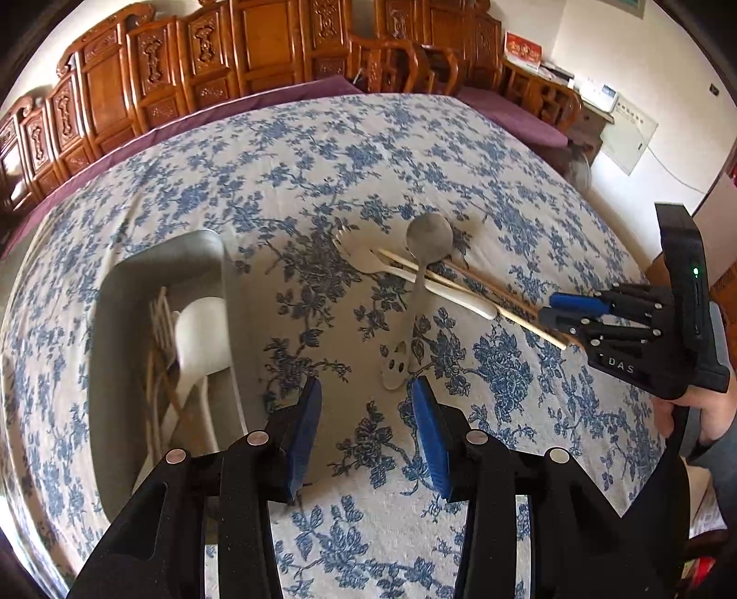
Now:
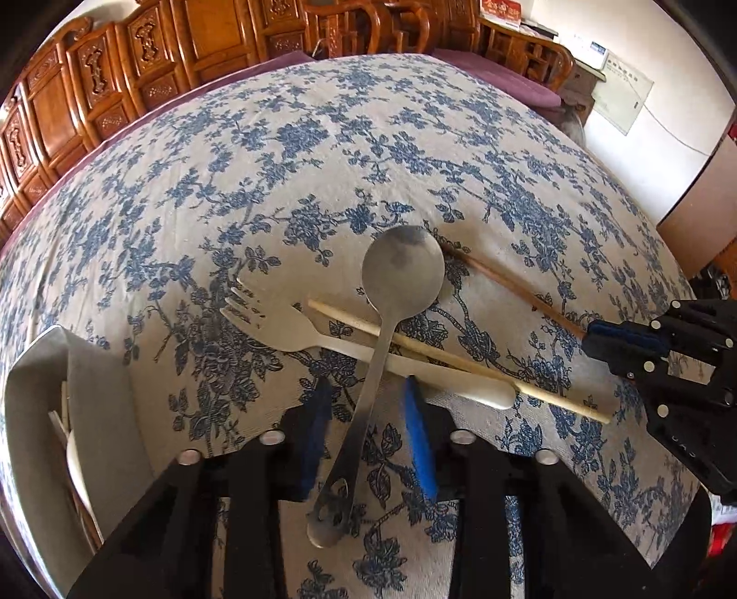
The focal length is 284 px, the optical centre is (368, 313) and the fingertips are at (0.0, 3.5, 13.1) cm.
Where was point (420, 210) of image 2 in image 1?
[443, 211]
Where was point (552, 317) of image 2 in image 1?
[523, 279]
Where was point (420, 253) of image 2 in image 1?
[441, 226]
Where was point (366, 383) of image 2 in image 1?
[412, 292]
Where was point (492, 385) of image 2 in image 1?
[482, 304]
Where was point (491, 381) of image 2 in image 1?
[482, 302]
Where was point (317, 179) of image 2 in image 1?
[378, 185]
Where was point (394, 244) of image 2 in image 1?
[425, 220]
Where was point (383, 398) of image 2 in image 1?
[421, 301]
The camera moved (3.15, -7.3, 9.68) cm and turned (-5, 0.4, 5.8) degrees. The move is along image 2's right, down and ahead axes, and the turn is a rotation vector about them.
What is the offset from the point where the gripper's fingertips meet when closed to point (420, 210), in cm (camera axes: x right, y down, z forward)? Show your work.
Match in image 1: (443, 211)
Lens distortion: too large to triangulate
Estimated depth ≈ 17.9 cm
Right of the camera ≈ 3.5 cm
Down from the camera ≈ -6.9 cm
Offset = (right, down, depth) − fingertips = (3.5, -6.9, 17.9) − (0.0, 3.5, 13.1) = (3.5, -10.4, 4.8) cm
Between the fingers? no
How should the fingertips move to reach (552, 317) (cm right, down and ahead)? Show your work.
Match in image 1: (523, 279)
Lens distortion: too large to triangulate
Estimated depth ≈ 14.9 cm
Right of the camera ≈ 11.5 cm
Down from the camera ≈ 0.2 cm
Offset = (right, down, depth) − fingertips = (11.5, 0.2, 14.9) − (0.0, 3.5, 13.1) = (11.5, -3.3, 1.8) cm
Between the fingers? no
